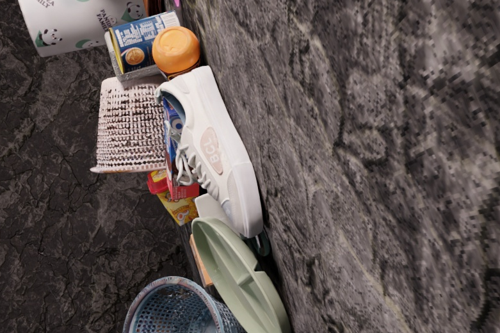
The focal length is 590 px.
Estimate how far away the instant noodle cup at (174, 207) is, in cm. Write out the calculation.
Edge pixels: (154, 170), (194, 218)
True size ≈ 14.2 cm
Size in the image = √((194 − 154)² + (218 − 170)²) = 62 px
Distance = focal length × true size ÷ size in the image = 590 × 14.2 ÷ 62 = 135.1 cm
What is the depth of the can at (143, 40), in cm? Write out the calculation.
Edge pixels: (112, 44), (180, 24)
True size ≈ 11.2 cm
Size in the image = √((180 − 112)² + (44 − 24)²) = 71 px
Distance = focal length × true size ÷ size in the image = 590 × 11.2 ÷ 71 = 93.1 cm
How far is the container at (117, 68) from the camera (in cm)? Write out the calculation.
Edge pixels: (104, 34), (161, 74)
True size ≈ 13.6 cm
Size in the image = √((161 − 104)² + (74 − 34)²) = 70 px
Distance = focal length × true size ÷ size in the image = 590 × 13.6 ÷ 70 = 114.6 cm
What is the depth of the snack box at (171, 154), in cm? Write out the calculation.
Edge pixels: (164, 98), (189, 198)
True size ≈ 18.7 cm
Size in the image = √((189 − 164)² + (198 − 98)²) = 103 px
Distance = focal length × true size ÷ size in the image = 590 × 18.7 ÷ 103 = 107.1 cm
